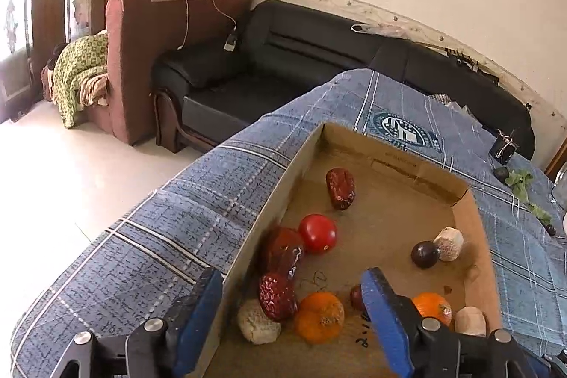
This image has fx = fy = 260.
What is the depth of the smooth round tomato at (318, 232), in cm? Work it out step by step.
Physical size ≈ 3.0 cm
Edges: (311, 213), (325, 251)
Apparent size = √((325 - 311)² + (251 - 213)²) = 40 px
Depth = focal length × physical size / apparent size = 260 × 3.0 / 40 = 19.5 cm
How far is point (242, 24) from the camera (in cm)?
132.1
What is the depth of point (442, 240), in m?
0.22
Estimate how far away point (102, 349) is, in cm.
5.8
